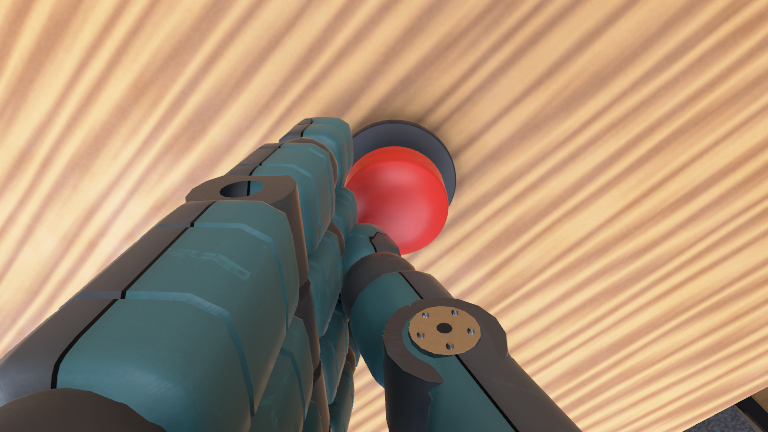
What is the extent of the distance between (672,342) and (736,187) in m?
0.118

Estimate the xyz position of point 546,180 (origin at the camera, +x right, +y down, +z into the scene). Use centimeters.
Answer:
(9.3, -2.0, 24.7)

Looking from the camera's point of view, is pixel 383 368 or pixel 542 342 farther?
pixel 542 342

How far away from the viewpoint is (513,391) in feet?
0.300

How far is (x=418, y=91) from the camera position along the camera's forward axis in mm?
225

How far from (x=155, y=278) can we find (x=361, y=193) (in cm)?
13.7

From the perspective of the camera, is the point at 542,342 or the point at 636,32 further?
the point at 542,342

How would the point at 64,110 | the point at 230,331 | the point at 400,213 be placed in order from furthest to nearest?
the point at 64,110 > the point at 400,213 > the point at 230,331

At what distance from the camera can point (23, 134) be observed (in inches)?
9.36

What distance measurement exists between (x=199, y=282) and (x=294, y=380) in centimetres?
4.0

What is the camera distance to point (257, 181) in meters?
0.105

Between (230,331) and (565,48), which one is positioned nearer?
(230,331)

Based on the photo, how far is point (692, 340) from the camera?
0.300 metres

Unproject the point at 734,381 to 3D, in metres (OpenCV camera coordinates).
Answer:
(0.258, 0.122, 0.318)

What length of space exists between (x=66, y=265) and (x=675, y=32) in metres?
0.373

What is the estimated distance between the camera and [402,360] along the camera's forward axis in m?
0.102

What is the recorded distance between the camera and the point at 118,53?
0.218 metres

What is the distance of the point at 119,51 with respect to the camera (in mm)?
217

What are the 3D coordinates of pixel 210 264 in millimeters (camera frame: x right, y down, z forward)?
(-27, 8, 67)

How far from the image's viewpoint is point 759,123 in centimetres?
23.1

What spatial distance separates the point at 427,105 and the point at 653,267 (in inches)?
7.06

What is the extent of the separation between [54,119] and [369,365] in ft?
0.746

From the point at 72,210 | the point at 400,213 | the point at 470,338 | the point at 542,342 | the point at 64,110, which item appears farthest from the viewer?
the point at 542,342
